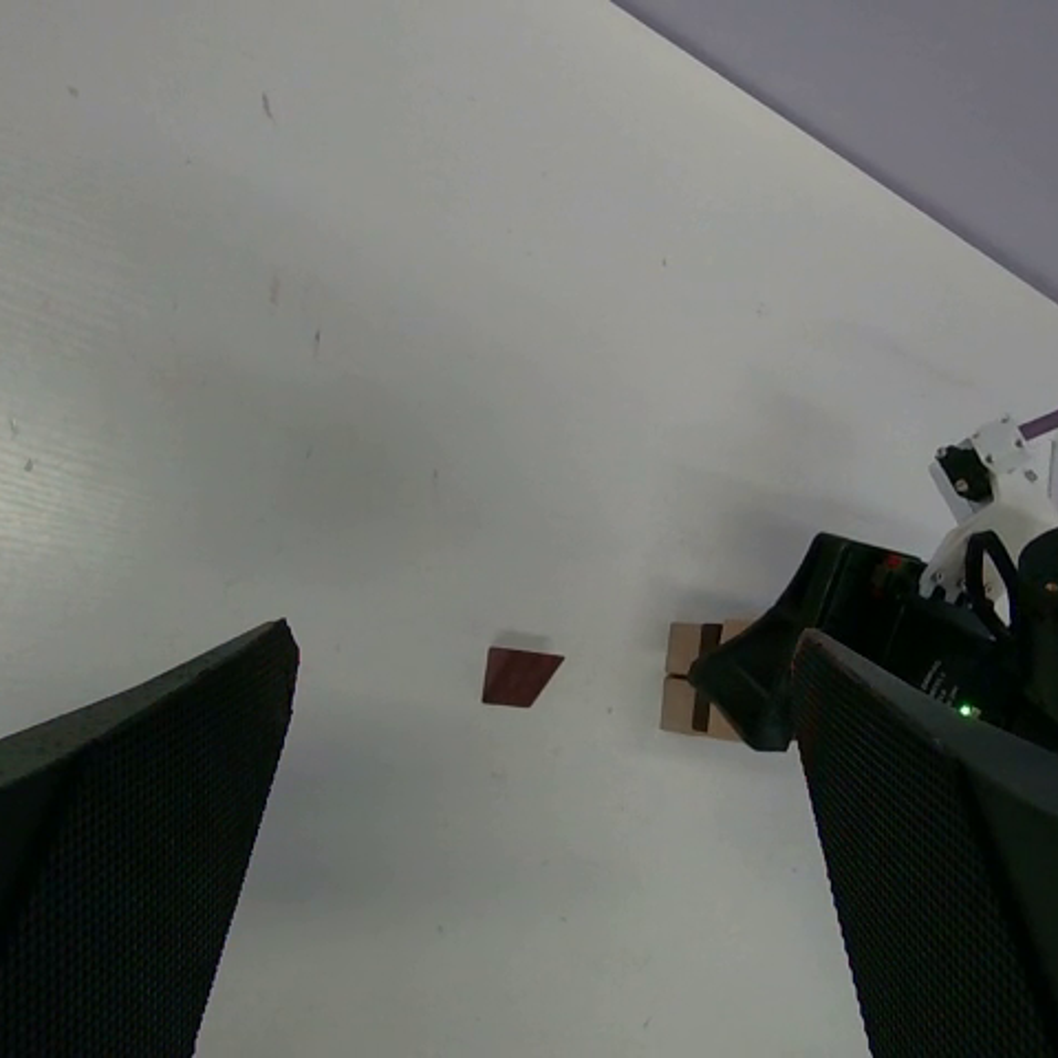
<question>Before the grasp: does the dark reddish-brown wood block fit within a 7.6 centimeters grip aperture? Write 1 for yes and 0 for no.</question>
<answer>1</answer>
